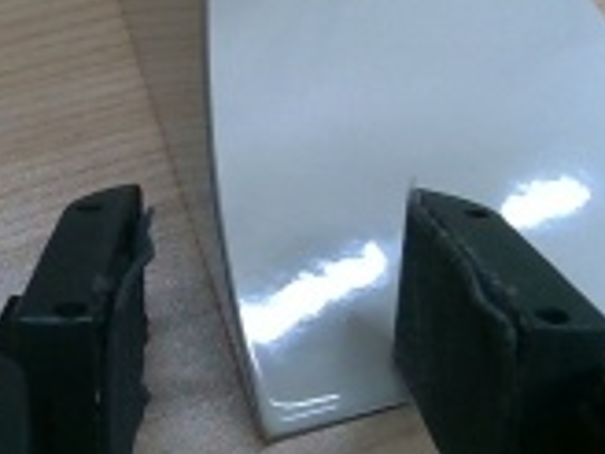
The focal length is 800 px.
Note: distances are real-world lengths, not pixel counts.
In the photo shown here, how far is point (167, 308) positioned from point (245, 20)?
5.8 centimetres

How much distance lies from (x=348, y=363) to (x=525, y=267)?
0.038m

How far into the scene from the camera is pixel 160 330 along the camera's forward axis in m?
0.110

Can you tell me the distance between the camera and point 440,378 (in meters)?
0.086

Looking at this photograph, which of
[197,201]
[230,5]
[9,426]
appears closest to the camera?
[9,426]

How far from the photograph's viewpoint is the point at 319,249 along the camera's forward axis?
0.121m

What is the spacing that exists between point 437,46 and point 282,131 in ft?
0.115

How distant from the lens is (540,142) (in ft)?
0.455

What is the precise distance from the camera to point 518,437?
0.074 metres

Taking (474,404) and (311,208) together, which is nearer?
(474,404)

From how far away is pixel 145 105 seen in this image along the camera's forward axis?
129 millimetres

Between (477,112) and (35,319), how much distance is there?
0.094 meters

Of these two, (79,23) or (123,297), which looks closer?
(123,297)

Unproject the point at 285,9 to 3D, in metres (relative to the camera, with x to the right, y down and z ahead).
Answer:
(-0.003, -0.040, 0.146)

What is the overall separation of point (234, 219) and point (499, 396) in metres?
0.057

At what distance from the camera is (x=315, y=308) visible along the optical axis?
0.116m

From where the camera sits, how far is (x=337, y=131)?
133mm

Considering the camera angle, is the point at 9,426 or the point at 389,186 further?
the point at 389,186

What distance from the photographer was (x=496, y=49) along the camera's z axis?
0.148 m

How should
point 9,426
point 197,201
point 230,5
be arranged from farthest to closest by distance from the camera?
point 230,5 → point 197,201 → point 9,426

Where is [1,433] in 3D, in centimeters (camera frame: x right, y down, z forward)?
(-2.3, 1.6, 5.8)

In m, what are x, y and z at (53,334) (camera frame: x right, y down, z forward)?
(-0.022, 0.009, 0.067)
